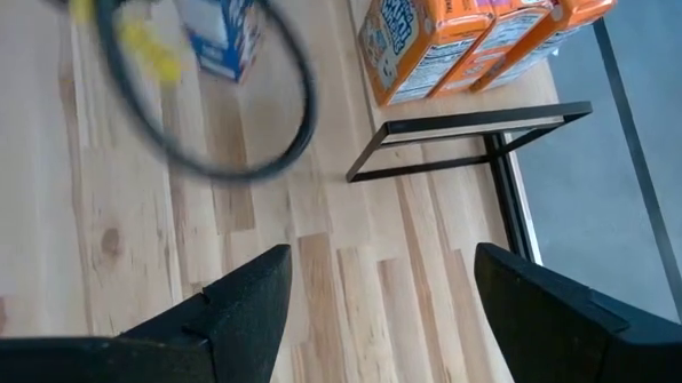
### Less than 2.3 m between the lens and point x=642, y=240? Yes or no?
yes

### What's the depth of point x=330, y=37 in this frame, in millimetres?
Point x=330, y=37 sits about 499 mm away.

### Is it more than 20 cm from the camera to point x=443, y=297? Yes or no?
yes

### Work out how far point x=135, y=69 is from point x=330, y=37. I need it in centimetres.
Best guess: 24.3 cm.

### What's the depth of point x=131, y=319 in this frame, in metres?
That's 0.395 m.

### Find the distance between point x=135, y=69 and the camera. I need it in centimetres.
Roughly 44.5 cm.

